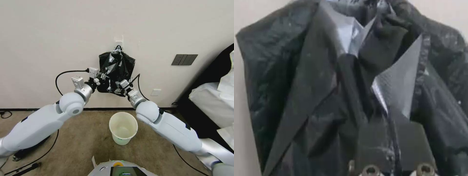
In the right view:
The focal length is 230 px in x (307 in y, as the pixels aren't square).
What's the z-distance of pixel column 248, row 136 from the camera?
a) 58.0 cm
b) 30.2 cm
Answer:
b) 30.2 cm
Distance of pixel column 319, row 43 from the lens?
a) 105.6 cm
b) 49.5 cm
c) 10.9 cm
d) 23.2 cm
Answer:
d) 23.2 cm
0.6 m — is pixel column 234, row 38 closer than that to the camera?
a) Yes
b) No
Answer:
a) Yes
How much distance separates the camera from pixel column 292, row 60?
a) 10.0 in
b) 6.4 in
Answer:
a) 10.0 in
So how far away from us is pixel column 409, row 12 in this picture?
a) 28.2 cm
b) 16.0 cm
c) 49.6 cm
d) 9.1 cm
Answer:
a) 28.2 cm
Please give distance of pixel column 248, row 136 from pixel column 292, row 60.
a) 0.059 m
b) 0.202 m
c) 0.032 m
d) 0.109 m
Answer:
d) 0.109 m
